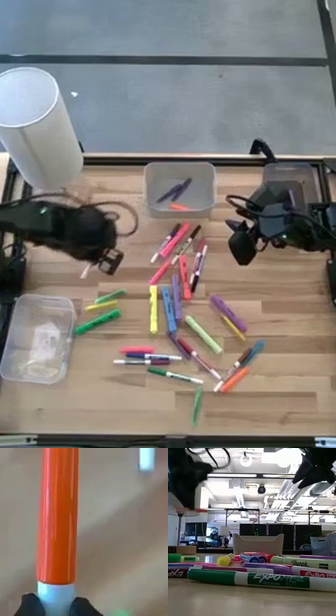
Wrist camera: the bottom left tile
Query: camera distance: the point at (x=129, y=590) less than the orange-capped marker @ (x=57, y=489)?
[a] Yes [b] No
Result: [b] No
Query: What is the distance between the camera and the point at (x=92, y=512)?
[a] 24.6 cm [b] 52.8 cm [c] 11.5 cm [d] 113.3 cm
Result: [a] 24.6 cm
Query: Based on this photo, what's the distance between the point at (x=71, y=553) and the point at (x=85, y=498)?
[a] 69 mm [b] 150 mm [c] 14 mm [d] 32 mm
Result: [b] 150 mm
